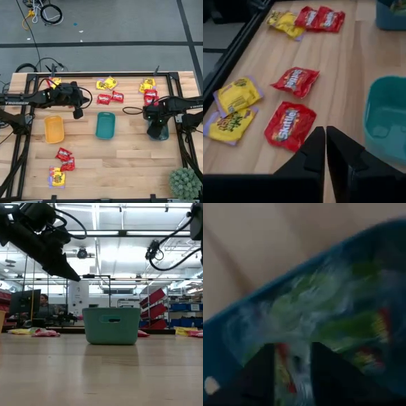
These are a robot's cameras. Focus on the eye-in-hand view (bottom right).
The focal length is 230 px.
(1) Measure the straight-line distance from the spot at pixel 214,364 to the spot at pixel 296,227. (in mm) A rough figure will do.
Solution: ~103 millimeters
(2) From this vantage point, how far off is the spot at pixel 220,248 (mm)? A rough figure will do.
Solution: ~154 millimeters
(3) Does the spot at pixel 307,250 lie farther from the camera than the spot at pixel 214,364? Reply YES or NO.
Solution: YES
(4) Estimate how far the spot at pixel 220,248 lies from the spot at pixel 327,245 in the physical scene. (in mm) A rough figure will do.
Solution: ~73 millimeters
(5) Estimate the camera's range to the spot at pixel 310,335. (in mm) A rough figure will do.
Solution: ~146 millimeters
